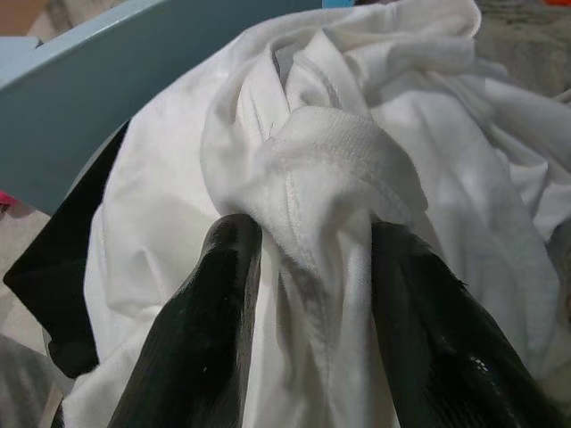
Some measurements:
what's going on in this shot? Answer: Two gripper fingers are on either side of a bunched-up fold of white fabric, with a pale blue plastic-looking edge behind it.
How far back from the lens is point (296, 125)? Reply in plain English. Answer: 3.8 inches.
Point (483, 165) vs the crumpled white cotton shirt at (357, 169): how much deeper into the scene is the first? Reply in plain English. Answer: Point (483, 165) sits 3.1 inches further back.
does point (411, 258) sit further than 4 inches away from the lens
Answer yes or no. Answer: No
how far apart the crumpled white cotton shirt at (357, 169) and point (483, 165)
Reply in plain English. Answer: Approximately 4.3 inches.
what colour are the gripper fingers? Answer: black
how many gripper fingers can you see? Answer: two
